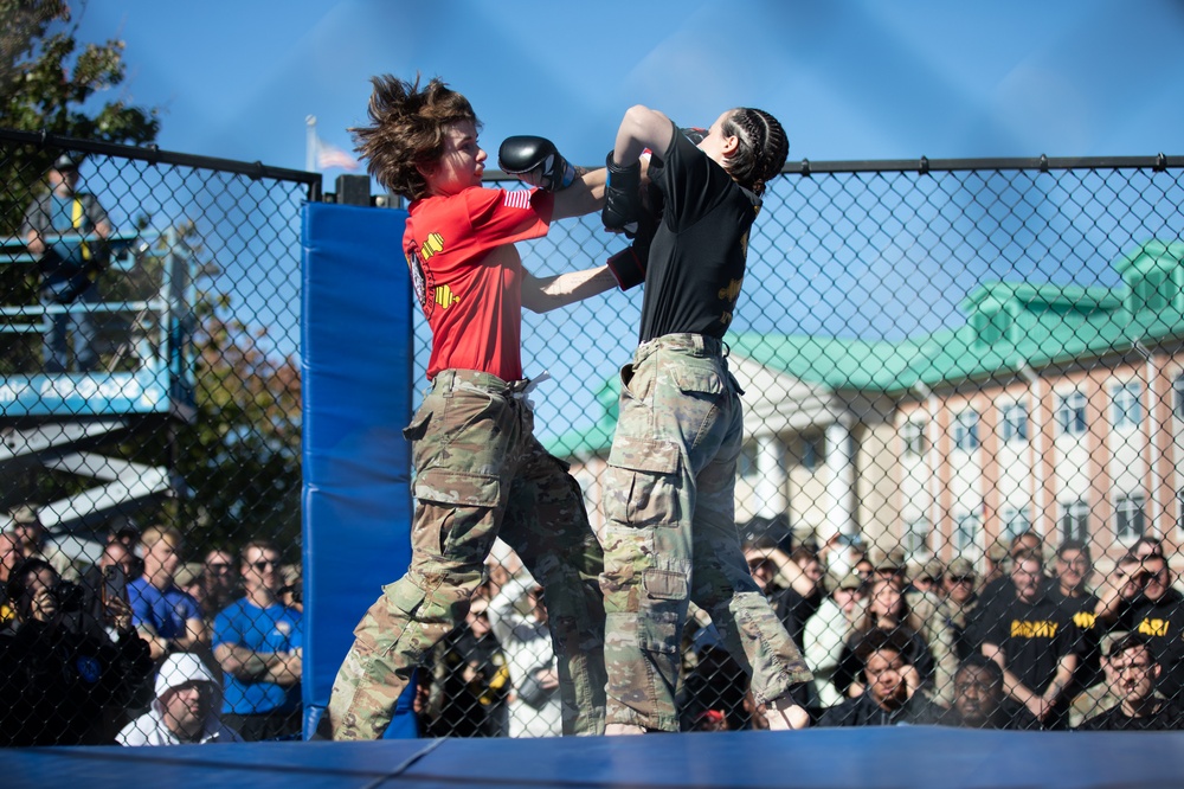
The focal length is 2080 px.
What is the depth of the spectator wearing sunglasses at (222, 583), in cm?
988.3
